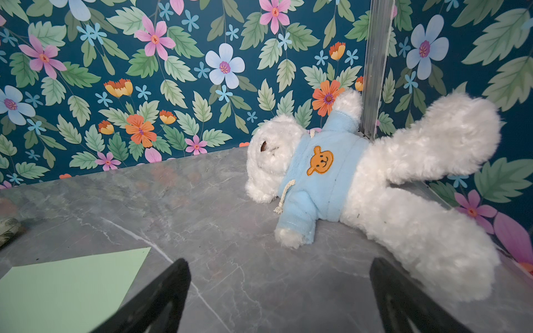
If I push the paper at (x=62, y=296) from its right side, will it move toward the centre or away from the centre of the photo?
away from the centre

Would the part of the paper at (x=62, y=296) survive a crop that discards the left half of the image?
no

